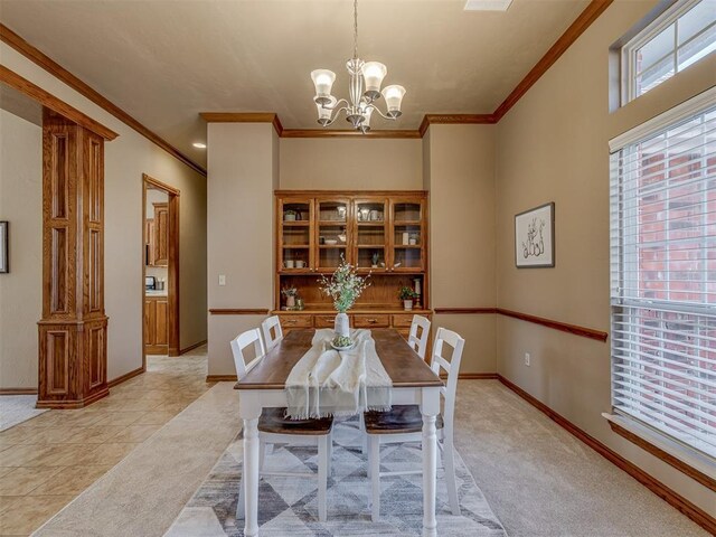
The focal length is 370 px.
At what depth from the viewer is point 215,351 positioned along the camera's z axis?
13.9 feet

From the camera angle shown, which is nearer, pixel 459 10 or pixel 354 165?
pixel 459 10

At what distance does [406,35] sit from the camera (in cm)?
281

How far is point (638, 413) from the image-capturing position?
222 cm

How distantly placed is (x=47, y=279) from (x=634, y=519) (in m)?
4.76

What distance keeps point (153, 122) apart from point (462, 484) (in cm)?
490

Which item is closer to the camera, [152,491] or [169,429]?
[152,491]

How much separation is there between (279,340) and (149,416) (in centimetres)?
159

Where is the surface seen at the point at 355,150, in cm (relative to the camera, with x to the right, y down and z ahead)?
(-4, -152, 470)

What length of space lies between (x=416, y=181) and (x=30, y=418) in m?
4.60

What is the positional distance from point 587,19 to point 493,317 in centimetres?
288

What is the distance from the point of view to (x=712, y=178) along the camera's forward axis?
1737 millimetres

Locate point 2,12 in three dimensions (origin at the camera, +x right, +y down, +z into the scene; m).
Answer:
(-2.51, -1.80, 2.58)

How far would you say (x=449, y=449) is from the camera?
6.36 ft

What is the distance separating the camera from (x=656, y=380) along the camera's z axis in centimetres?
213

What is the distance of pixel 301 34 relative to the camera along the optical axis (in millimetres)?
2805

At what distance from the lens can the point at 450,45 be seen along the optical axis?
9.63ft

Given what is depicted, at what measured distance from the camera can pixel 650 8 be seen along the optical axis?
2.06 m

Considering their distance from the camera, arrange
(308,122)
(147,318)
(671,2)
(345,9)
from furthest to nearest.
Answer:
(147,318) → (308,122) → (345,9) → (671,2)

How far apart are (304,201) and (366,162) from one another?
981 mm

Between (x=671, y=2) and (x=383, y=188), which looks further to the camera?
(x=383, y=188)

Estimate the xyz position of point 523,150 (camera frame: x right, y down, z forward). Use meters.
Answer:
(1.64, -1.17, 3.63)

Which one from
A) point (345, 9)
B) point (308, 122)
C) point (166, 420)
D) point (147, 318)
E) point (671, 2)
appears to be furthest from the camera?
point (147, 318)
